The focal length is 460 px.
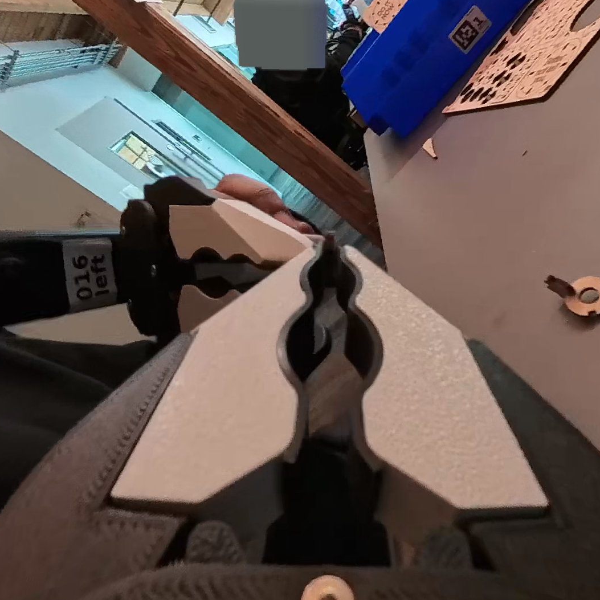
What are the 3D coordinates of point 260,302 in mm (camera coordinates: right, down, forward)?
(-9, 0, 106)

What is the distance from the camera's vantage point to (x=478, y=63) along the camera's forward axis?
0.49 m

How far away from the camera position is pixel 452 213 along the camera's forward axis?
0.34 metres

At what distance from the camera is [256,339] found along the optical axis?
0.10 meters

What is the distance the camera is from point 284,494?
2.91 inches

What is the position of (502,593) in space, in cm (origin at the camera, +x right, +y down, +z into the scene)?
(2.3, 3.3, 5.0)

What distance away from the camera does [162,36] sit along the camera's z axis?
1841 millimetres

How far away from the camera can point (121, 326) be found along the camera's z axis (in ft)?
12.10

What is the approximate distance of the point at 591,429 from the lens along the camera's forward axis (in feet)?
0.50

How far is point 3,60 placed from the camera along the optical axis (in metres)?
4.11

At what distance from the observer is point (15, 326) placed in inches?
147.19
